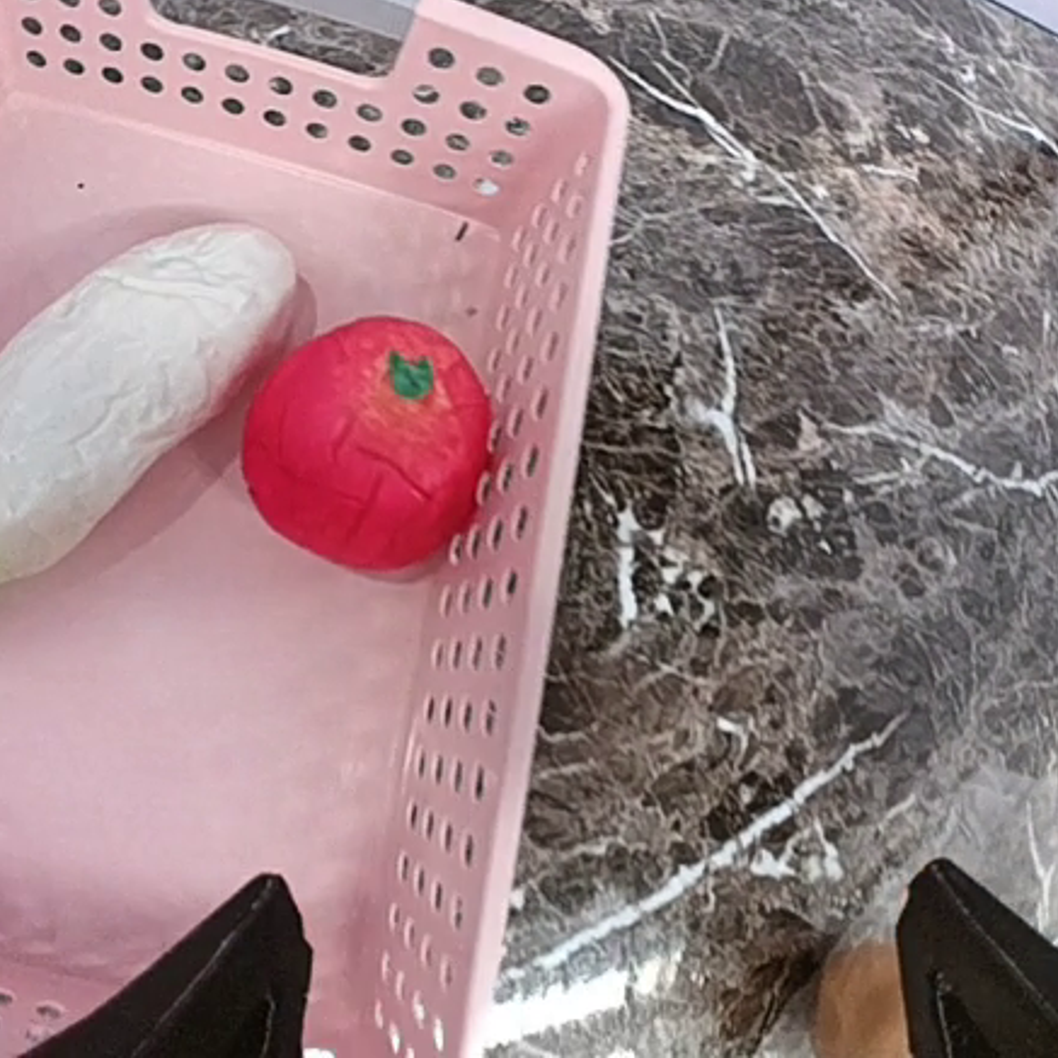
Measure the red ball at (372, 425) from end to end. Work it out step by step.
Real span ≈ 6.1 cm
Edges: (334, 560), (402, 320)
Apparent span = √((402 − 334)² + (560 − 320)²) = 249 px
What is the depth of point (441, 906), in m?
0.170
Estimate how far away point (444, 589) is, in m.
0.230
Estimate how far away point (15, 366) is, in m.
0.165
